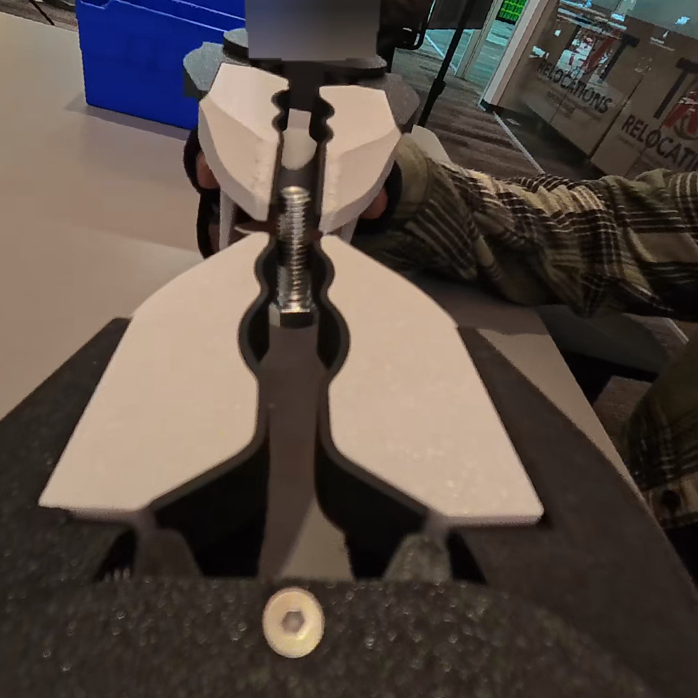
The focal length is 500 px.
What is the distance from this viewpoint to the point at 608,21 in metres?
3.228

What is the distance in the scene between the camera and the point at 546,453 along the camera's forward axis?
0.078 m

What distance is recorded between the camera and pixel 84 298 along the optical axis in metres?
0.268

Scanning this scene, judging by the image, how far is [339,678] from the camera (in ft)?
0.168

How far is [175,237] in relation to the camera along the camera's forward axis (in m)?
0.335

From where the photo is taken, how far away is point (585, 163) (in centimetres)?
357.0

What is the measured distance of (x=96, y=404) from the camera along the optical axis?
0.075 meters

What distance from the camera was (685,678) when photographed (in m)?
0.059

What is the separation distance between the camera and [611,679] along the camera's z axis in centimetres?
5.4
